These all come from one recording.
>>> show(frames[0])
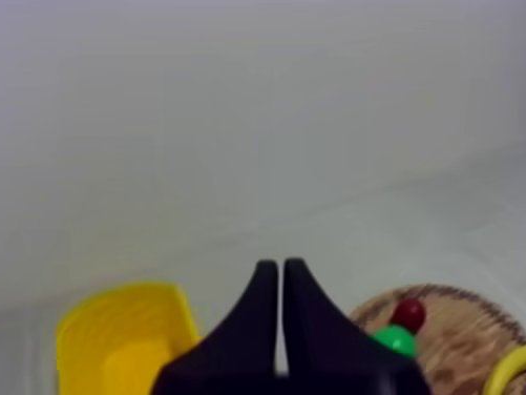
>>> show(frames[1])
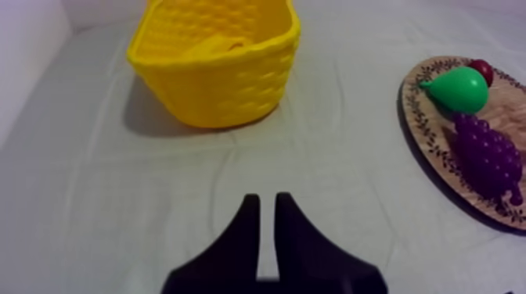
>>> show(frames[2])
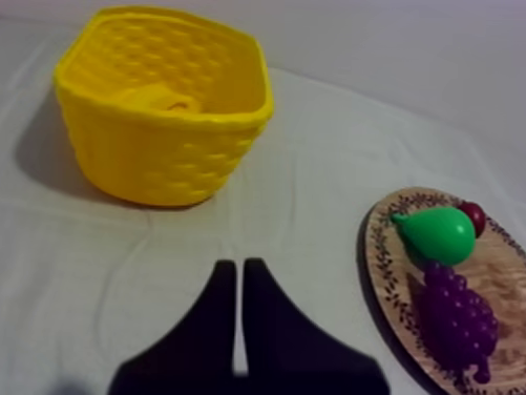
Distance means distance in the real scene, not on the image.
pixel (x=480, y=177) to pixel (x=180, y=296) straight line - 60.1 centimetres
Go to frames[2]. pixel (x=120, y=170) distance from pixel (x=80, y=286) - 10.6 centimetres
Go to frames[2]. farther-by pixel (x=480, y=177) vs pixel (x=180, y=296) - 35.7 centimetres
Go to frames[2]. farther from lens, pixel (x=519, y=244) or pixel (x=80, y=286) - pixel (x=519, y=244)
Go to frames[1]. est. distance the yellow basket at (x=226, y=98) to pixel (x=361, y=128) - 17.0 centimetres
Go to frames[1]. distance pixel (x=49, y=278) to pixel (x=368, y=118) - 43.4 centimetres
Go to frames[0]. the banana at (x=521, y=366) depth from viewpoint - 46.0 centimetres
